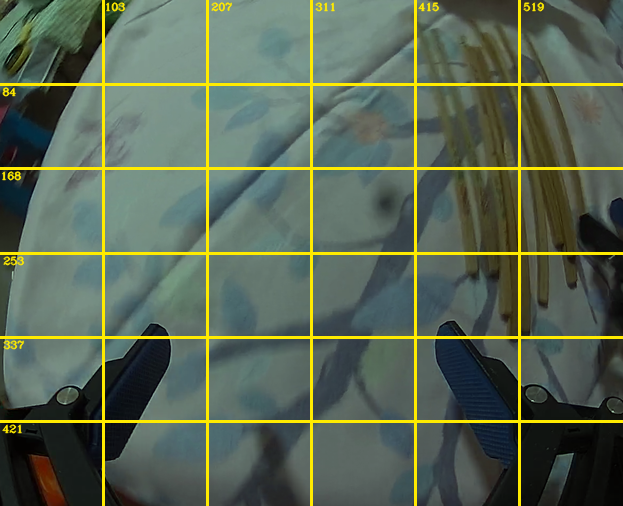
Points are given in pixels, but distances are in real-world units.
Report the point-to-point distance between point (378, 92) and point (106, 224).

About 20.3 centimeters.

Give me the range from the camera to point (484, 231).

About 16.8 centimeters.

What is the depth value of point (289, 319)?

About 16.7 centimeters.

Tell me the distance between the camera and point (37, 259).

About 18.4 centimeters.

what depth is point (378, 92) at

About 19.6 centimeters.

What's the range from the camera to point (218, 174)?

About 19.0 centimeters.

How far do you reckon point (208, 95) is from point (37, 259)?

About 18.2 centimeters.

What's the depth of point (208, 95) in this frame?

About 20.7 centimeters.

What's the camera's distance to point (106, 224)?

About 18.9 centimeters.

